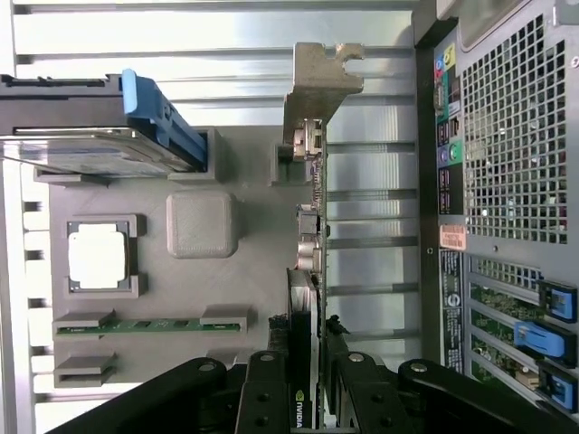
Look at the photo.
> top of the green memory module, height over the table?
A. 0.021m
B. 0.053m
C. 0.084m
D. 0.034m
A
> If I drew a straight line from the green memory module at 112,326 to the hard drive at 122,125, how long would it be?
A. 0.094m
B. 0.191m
B
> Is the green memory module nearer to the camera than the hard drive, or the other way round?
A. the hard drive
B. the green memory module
A
